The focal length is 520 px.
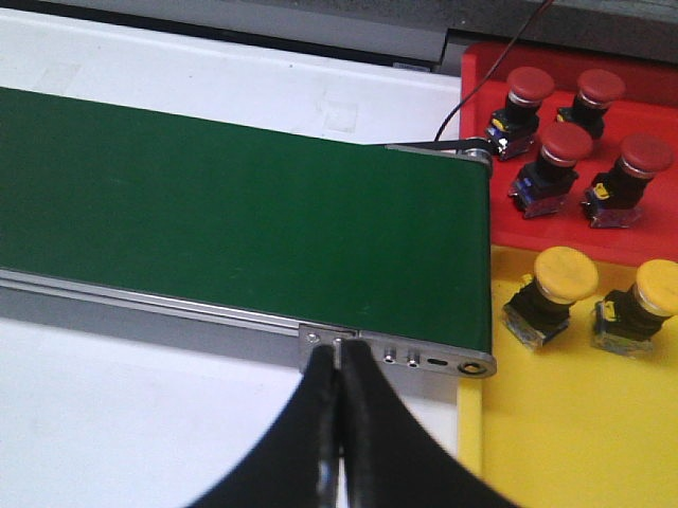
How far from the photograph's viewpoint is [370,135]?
49.2 centimetres

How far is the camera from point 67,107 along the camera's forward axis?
0.388 m

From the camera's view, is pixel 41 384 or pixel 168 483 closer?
pixel 168 483

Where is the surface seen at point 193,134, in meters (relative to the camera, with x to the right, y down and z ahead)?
(-0.108, -0.079, 0.379)

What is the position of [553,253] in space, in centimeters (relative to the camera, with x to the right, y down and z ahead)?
(13.1, 0.7, 32.4)

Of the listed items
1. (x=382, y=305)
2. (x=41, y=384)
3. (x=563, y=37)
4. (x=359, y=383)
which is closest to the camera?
(x=359, y=383)

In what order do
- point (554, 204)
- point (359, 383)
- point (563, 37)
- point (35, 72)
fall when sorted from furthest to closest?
point (35, 72) → point (563, 37) → point (554, 204) → point (359, 383)

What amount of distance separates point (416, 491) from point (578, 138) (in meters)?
0.377

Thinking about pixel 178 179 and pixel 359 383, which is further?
pixel 178 179

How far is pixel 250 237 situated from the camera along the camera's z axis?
0.330m

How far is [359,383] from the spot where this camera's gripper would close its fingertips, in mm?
26

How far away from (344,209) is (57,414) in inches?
8.77

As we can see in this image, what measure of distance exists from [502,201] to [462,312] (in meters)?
0.174

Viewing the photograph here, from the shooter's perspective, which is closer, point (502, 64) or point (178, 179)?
point (178, 179)

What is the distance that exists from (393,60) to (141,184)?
1.057ft

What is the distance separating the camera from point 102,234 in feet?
1.066

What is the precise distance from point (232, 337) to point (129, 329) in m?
0.071

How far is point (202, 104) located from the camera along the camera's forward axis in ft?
1.660

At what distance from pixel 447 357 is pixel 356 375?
8.24 inches

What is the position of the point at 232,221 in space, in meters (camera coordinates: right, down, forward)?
(-0.071, -0.014, 0.336)

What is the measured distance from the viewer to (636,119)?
1.692 feet

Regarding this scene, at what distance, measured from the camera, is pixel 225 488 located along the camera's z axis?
0.212 ft

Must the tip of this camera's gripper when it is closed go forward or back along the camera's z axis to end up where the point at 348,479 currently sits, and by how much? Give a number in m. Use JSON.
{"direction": "back", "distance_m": 0.023}

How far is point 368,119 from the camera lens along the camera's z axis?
0.505m

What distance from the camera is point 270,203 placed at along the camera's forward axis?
34.7 centimetres

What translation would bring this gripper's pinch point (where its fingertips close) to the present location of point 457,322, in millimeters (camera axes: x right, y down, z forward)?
(66, 14, 183)

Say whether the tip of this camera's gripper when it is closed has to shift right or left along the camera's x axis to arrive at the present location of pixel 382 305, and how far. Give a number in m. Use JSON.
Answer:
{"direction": "right", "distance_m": 0.023}
